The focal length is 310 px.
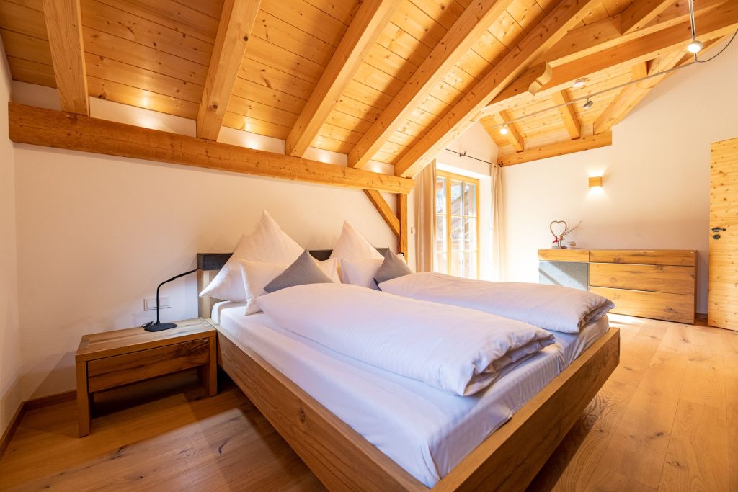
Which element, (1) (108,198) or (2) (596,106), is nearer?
(1) (108,198)

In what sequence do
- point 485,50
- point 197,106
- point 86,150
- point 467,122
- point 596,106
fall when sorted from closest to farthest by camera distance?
point 86,150, point 197,106, point 485,50, point 467,122, point 596,106

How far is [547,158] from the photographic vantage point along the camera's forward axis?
5.14 metres

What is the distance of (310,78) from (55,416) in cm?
278

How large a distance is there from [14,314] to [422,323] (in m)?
2.26

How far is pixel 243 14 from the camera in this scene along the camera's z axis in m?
1.72

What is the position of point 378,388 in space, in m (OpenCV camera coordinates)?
(0.03, 0.46, 1.00)

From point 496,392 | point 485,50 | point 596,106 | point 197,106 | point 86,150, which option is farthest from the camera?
point 596,106

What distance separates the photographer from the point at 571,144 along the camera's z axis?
487cm

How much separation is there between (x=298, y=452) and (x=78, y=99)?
2.35m

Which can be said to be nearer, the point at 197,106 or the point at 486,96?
the point at 197,106

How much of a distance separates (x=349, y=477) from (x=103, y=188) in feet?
7.70

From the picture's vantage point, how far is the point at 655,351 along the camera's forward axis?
2.71 meters

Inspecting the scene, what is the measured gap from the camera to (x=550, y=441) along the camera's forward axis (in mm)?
1156

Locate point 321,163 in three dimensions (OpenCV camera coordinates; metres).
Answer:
(-0.48, -0.83, 3.15)

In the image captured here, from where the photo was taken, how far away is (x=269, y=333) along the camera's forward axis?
162 cm

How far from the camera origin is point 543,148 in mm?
5152

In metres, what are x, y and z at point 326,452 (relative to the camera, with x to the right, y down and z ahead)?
(-0.14, 0.67, 1.01)

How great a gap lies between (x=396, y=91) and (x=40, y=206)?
277 centimetres

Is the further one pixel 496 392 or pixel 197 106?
pixel 197 106

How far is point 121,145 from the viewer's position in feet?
6.84

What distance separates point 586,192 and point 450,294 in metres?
4.10

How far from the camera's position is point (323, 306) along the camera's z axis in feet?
4.89
